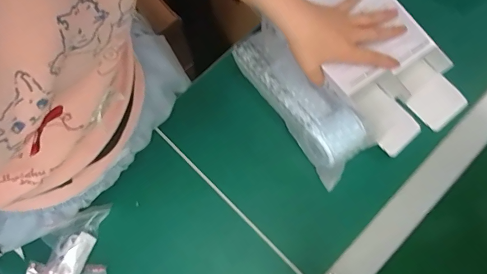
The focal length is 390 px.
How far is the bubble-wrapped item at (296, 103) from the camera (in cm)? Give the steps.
Edge pixels: (238, 42), (338, 181)
Real span ~ 21.3 cm
Span in pixels = sqrt((338 - 238)**2 + (181 - 42)**2) = 171 px
Distance from the camera = focal length * real span / span in pixels = 390 * 21.3 / 171 = 48.6 cm
